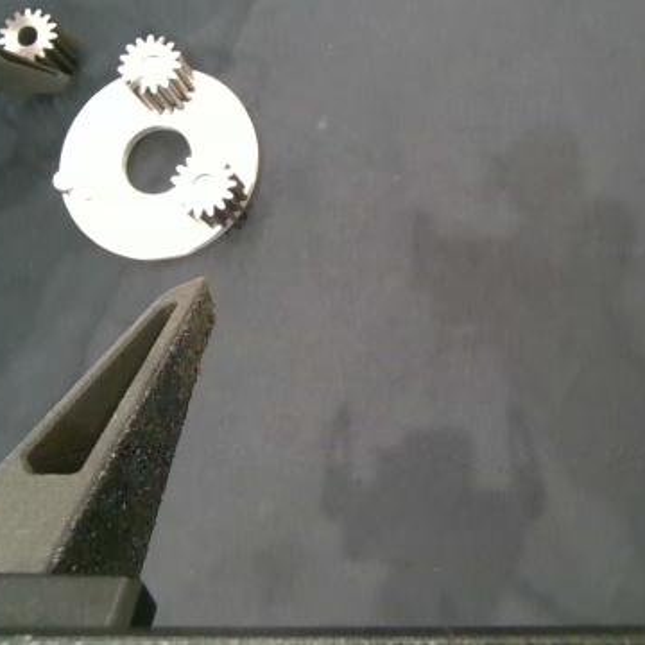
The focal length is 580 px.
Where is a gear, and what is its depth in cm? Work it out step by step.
Position in the image: (154, 70)
Edge pixels: (134, 93), (180, 53)
Apparent size = √((180 − 134)² + (93 − 53)²) = 61 px
True size ≈ 3.9 cm
Distance from the camera = focal length × true size ÷ apparent size = 580 × 3.9 ÷ 61 = 37.1 cm
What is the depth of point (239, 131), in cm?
39.2
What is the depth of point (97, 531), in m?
0.075
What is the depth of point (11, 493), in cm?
7.3
